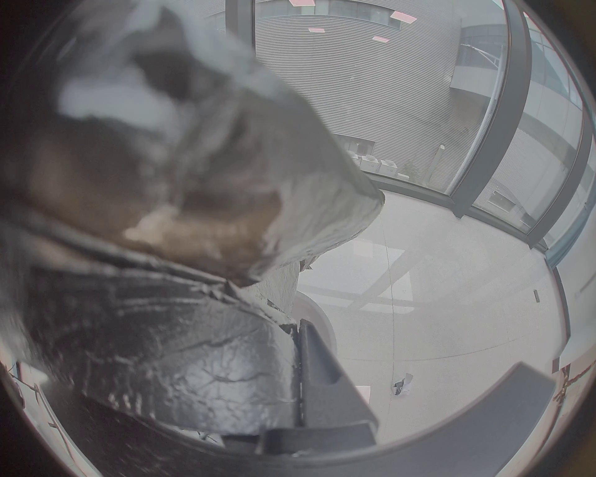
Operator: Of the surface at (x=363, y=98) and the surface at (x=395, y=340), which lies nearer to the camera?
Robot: Going with the surface at (x=395, y=340).
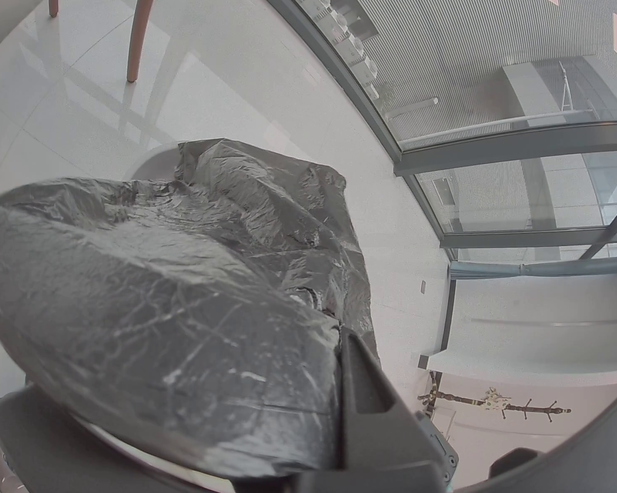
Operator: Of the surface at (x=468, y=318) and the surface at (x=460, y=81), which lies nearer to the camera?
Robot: Going with the surface at (x=460, y=81).
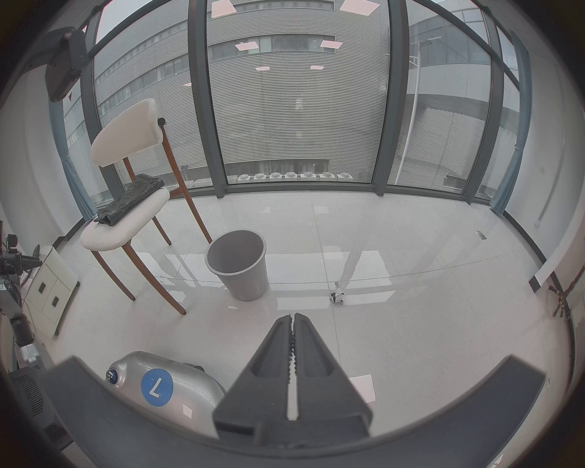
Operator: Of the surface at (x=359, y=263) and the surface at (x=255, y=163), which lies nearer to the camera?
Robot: Going with the surface at (x=359, y=263).
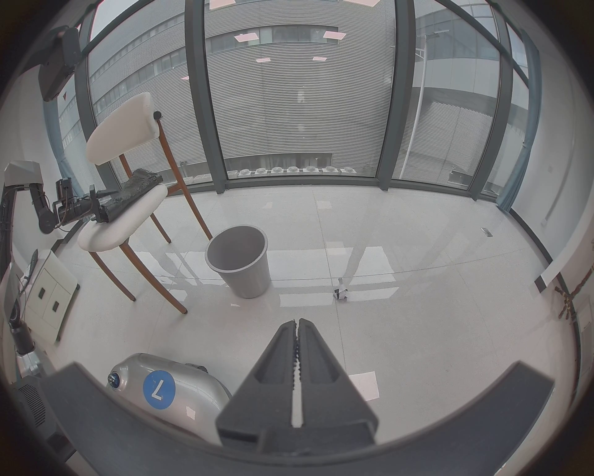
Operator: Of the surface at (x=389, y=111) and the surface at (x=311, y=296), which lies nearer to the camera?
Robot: Going with the surface at (x=311, y=296).
